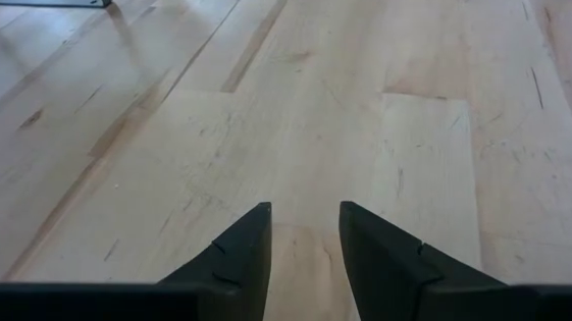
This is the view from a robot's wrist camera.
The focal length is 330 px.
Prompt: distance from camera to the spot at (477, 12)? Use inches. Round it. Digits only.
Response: 9

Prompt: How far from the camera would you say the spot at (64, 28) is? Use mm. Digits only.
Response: 294

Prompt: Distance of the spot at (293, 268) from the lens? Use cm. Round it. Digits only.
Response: 12

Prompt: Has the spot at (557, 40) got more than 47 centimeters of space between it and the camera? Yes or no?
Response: no

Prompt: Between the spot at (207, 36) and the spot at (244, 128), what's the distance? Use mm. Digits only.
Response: 113

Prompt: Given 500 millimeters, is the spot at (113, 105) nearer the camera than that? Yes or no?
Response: yes

